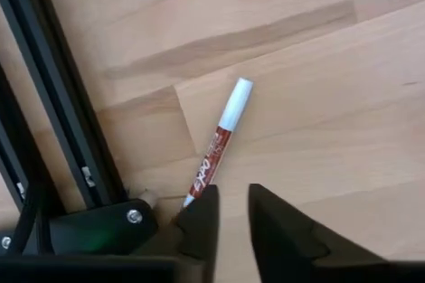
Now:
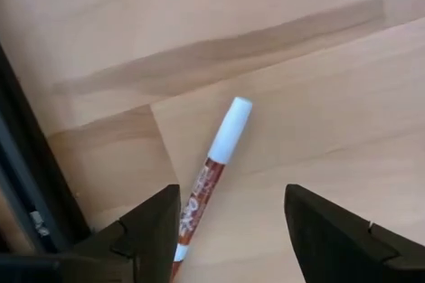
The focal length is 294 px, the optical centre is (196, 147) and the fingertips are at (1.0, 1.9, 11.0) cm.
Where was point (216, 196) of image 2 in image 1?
[225, 158]
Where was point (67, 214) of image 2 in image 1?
[109, 173]
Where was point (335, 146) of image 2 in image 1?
[320, 118]
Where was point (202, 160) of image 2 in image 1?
[213, 128]
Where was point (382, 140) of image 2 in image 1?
[358, 113]
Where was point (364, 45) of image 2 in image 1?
[341, 36]
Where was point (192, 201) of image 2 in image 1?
[205, 161]
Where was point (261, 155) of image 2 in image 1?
[261, 125]
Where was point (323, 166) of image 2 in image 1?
[311, 135]
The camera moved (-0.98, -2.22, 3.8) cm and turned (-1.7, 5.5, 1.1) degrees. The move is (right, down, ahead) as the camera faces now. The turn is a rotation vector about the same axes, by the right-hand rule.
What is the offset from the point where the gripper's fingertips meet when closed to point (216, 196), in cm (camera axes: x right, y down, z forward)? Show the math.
Same point in image 1: (225, 158)
Lens distortion: small
Corrected for the turn = (225, 158) rotated by (1.7, -5.5, -1.1) degrees = (197, 149)
Disparity in y = 149 - 196 = -47 px
Pixels from centre = 149 - 147 = 2 px
Depth = (focal length * move down - pixels from centre * move ahead) / disparity = (294 * (-2.22) - 2 * 3.8) / (-47) = (-652.68 - 7.6) / (-47) = -660.28 / (-47) = 14.0 cm
Right of the camera = (x - centre x) * depth / focal length = (216 - 196) * 14.0 / 294 = 1.0 cm
Down from the camera = (y - centre y) * depth / focal length = (196 - 147) * 14.0 / 294 = 2.3 cm
From the fingertips = (right, down, depth) - fingertips = (1.0, 2.3, 14.0) - (1.0, 1.9, 11.0) = (0.0, 0.4, 3.0) cm
Between the fingers? no
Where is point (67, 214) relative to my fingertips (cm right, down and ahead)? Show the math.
Same point in image 1: (109, 173)
Lens distortion: small
Corrected for the turn = (109, 173) rotated by (1.7, -5.5, -1.1) degrees = (78, 167)
Disparity in y = 167 - 214 = -47 px
Pixels from centre = 167 - 147 = 20 px
Depth = (focal length * move down - pixels from centre * move ahead) / disparity = (294 * (-2.22) - 20 * 3.8) / (-47) = (-652.68 - 76) / (-47) = -728.68 / (-47) = 15.5 cm
Right of the camera = (x - centre x) * depth / focal length = (67 - 196) * 15.5 / 294 = -6.8 cm
Down from the camera = (y - centre y) * depth / focal length = (214 - 147) * 15.5 / 294 = 3.5 cm
From the fingertips = (right, down, depth) - fingertips = (-6.8, 3.5, 15.5) - (1.0, 1.9, 11.0) = (-7.8, 1.6, 4.5) cm
Between the fingers? no
